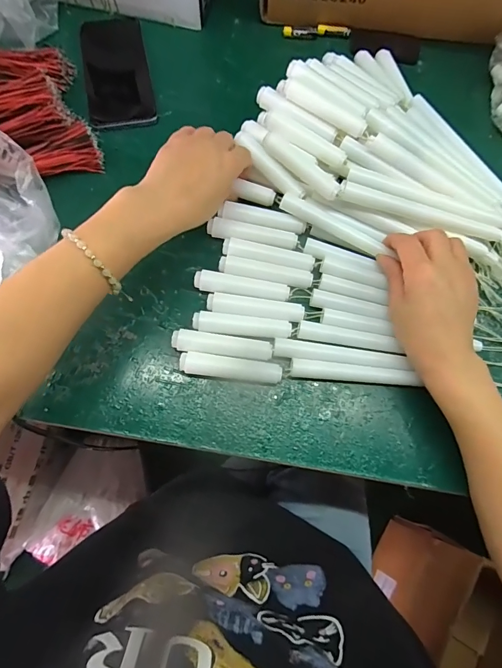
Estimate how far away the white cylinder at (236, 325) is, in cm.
34.2
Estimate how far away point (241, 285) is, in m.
0.345
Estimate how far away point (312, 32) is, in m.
0.459
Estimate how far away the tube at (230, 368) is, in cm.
33.3
